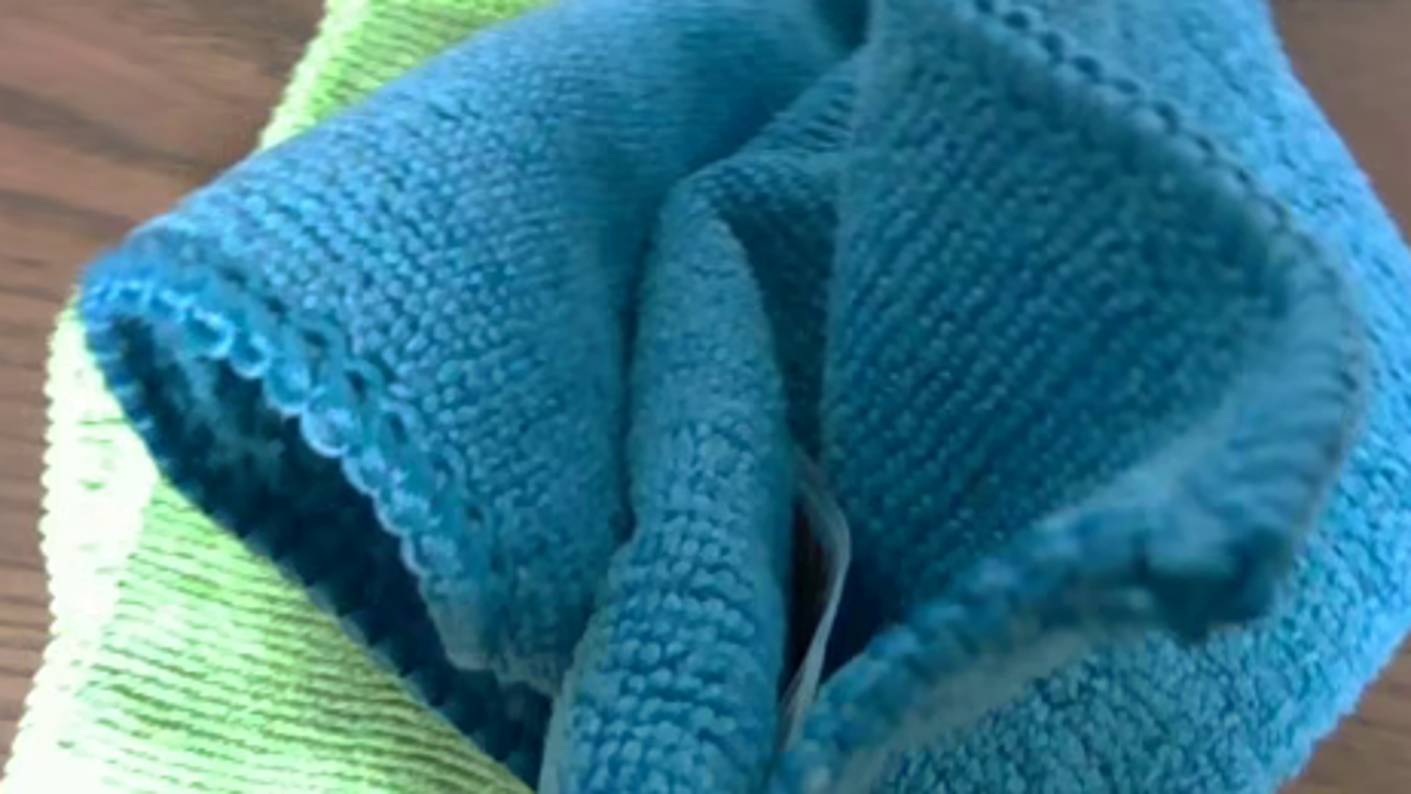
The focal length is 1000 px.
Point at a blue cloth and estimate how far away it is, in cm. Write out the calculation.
Location: (890, 200)
Opposite edges: (446, 715), (1345, 152)
Size in the image = √((1345 − 446)² + (715 − 152)²) = 1061 px
Actual size ≈ 10.9 cm
Depth = focal length × actual size ÷ size in the image = 1000 × 10.9 ÷ 1061 = 10.3 cm
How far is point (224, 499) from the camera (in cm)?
9.6
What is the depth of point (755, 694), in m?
0.077
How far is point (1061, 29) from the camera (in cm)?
9.1
